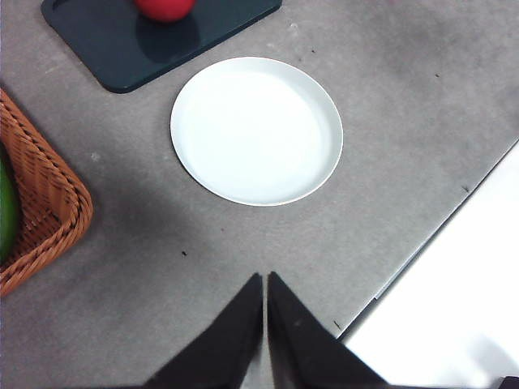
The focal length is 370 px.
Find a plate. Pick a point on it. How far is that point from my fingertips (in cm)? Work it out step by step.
Where the fingertips would meet: pixel (268, 283), depth ≈ 12.3 cm
Plate: pixel (255, 129), depth ≈ 41.7 cm
Ahead = object depth - fingertip depth = 41.7 - 12.3 = 29.4 cm
Right of the fingertips ≈ -1.2 cm
Down from the fingertips ≈ -10.4 cm
Total distance = √(ahead² + right² + down²) = √(29.4² + (-1.2)² + (-10.4)²) = 31.2 cm
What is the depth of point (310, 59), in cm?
47.2
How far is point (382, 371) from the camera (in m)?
0.340
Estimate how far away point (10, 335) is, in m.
0.310
